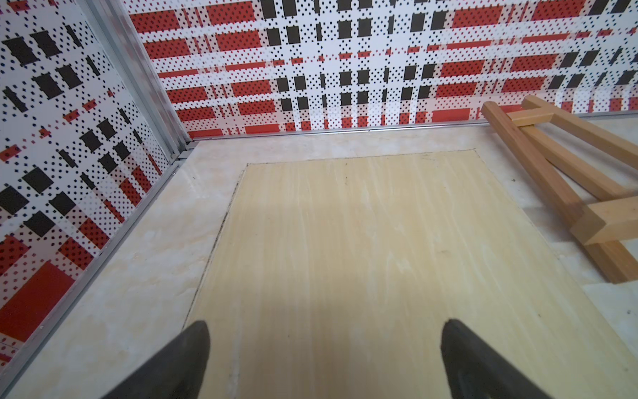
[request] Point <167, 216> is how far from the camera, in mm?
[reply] 305mm.
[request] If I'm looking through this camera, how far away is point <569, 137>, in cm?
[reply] 34cm.
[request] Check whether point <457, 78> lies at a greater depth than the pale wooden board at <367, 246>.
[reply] Yes.
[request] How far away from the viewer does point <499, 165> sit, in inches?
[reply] 12in.
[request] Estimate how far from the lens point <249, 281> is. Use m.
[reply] 0.23m.
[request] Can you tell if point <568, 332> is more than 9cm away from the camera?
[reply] Yes.
